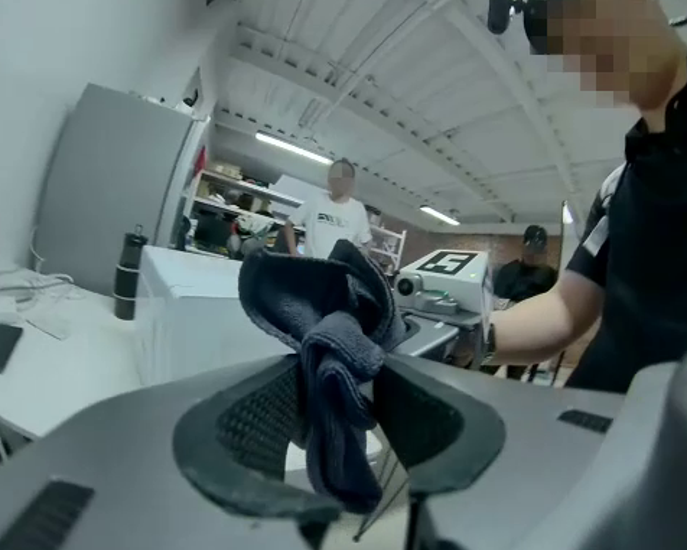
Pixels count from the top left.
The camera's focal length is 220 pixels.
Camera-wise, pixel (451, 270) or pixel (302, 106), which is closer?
pixel (451, 270)

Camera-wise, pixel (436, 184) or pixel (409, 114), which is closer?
pixel (409, 114)

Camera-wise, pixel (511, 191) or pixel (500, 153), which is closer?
pixel (500, 153)

